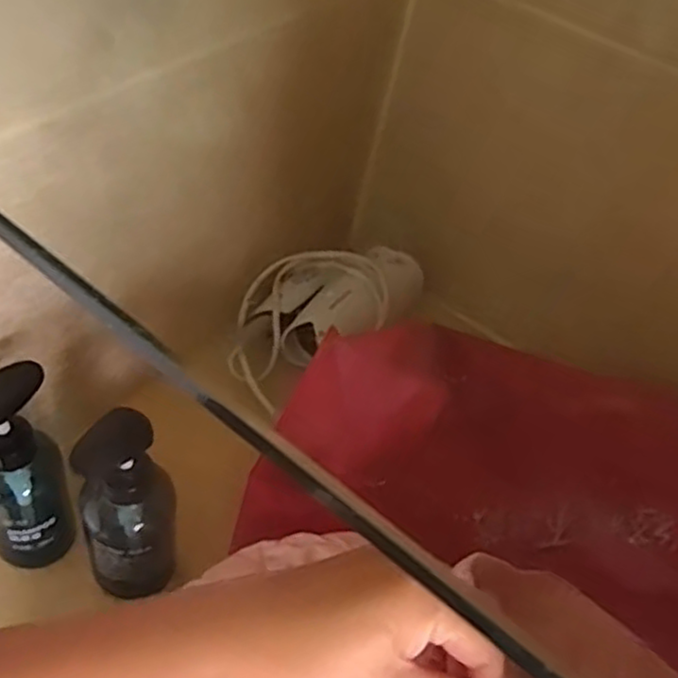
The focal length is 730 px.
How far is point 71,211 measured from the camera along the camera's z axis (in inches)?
17.90

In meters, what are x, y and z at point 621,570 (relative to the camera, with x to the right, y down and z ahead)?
(0.199, 0.171, 0.539)

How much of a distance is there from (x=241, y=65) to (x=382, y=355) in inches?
8.87

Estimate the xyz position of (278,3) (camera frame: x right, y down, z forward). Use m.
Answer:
(-0.046, -0.219, 0.520)

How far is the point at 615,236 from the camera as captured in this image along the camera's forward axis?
0.69 metres

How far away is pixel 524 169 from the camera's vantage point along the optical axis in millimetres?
709

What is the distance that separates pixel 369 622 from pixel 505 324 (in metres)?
0.56

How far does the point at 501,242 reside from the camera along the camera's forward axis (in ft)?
2.46

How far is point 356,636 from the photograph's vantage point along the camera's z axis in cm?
25.0

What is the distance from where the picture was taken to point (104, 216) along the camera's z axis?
48.1 centimetres

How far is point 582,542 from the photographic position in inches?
21.90

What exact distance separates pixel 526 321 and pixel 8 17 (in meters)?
0.56

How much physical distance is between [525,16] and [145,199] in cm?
34.2

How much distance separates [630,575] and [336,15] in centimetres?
45.9

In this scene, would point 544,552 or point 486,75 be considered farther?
point 486,75

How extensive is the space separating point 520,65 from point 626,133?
102mm

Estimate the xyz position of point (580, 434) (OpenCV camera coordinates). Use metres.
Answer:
(0.169, 0.074, 0.550)

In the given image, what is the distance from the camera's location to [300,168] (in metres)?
0.67

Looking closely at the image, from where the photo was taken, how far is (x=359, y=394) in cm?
47.7

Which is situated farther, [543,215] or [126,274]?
[543,215]
